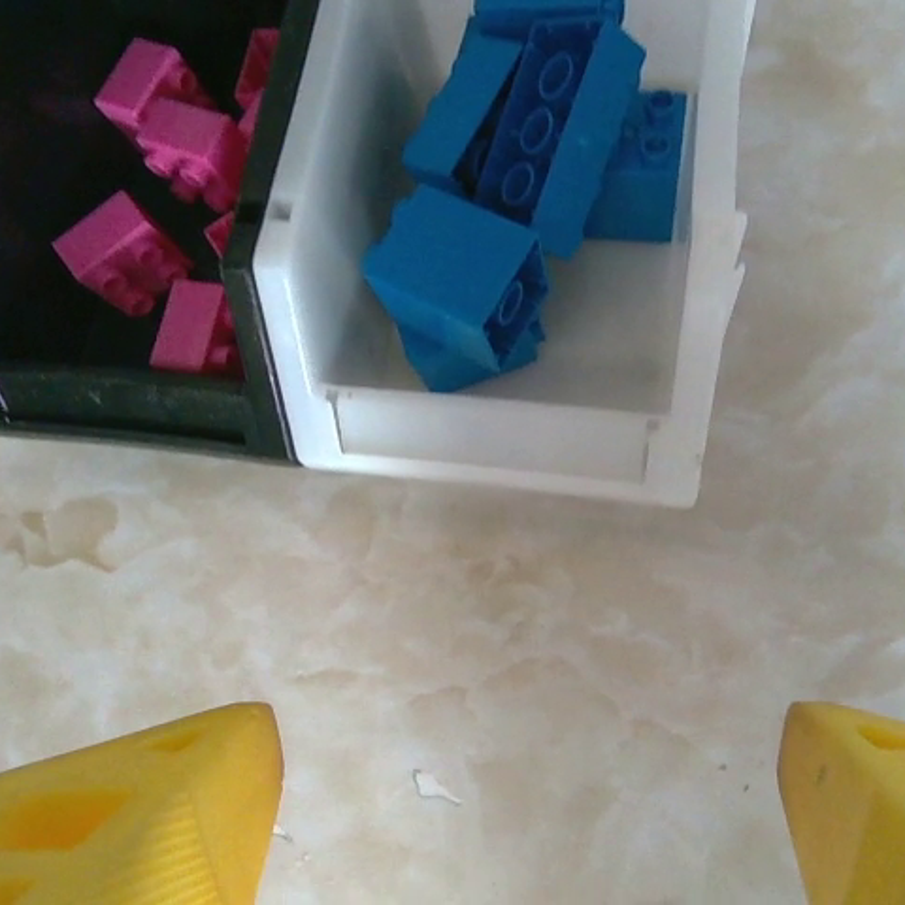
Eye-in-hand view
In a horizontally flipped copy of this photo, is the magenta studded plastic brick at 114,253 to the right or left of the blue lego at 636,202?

right

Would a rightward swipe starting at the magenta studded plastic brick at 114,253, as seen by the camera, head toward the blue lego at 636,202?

yes

